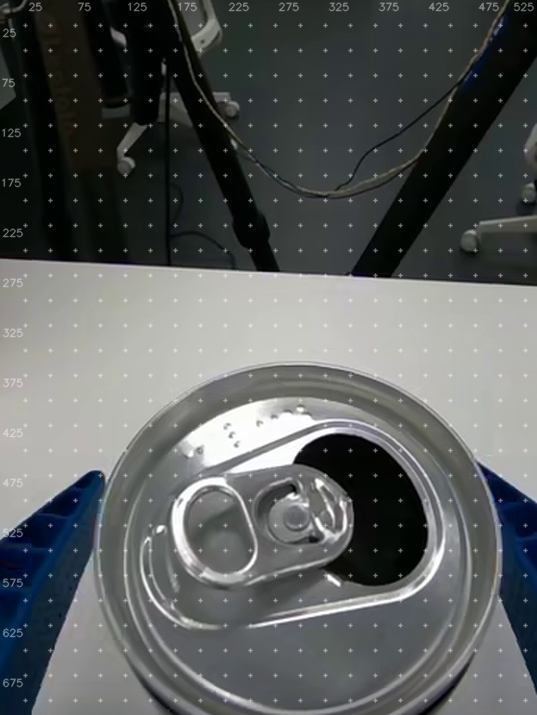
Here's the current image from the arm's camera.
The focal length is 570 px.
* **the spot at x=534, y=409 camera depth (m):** 0.21
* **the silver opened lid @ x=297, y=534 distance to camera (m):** 0.08
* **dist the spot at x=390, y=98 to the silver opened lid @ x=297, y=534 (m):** 2.95
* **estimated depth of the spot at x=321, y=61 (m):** 3.07
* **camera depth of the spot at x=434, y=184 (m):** 0.52
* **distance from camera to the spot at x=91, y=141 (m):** 0.55
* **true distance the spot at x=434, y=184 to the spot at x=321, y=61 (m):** 2.97
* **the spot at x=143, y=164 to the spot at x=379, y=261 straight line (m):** 1.81
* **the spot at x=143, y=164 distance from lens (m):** 2.16
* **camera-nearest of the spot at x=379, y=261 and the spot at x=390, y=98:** spot at x=379, y=261
